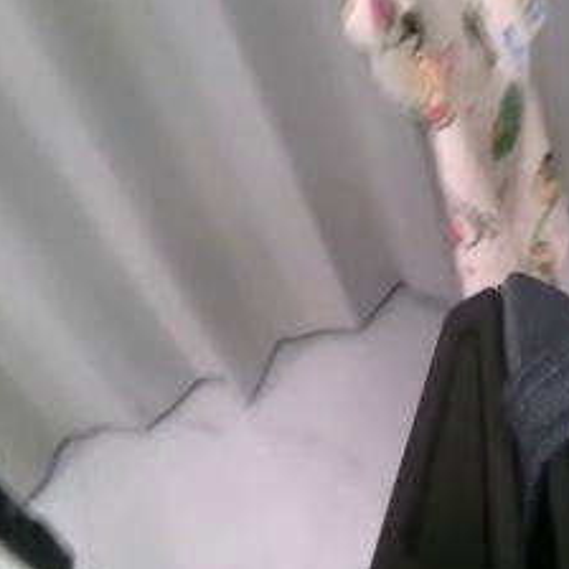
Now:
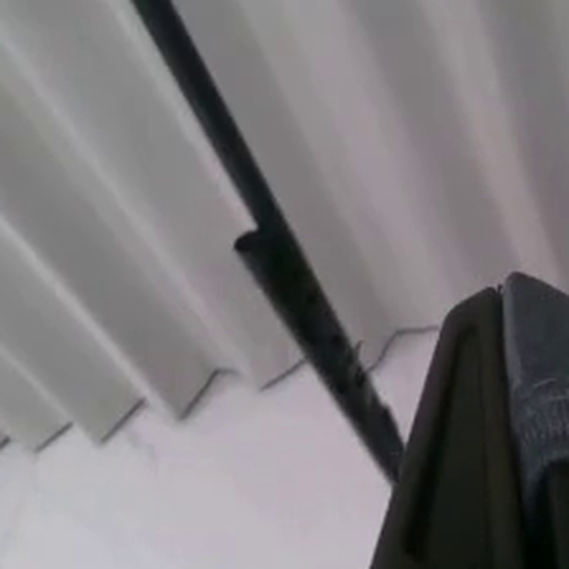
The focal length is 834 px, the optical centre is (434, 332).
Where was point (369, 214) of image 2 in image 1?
[3, 324]
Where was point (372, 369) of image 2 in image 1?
[31, 485]
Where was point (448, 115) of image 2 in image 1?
[68, 210]
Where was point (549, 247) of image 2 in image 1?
[204, 323]
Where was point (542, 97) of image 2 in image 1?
[163, 181]
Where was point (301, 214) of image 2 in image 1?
out of view
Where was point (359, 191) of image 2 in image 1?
out of view
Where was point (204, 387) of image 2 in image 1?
out of view
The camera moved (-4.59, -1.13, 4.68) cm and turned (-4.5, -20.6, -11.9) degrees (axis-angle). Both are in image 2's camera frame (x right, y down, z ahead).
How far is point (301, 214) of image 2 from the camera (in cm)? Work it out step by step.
In image 1: out of view, so can't triangulate
Depth ≈ 133.4 cm
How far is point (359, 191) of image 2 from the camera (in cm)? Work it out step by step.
In image 1: out of view, so can't triangulate
Depth ≈ 134.7 cm
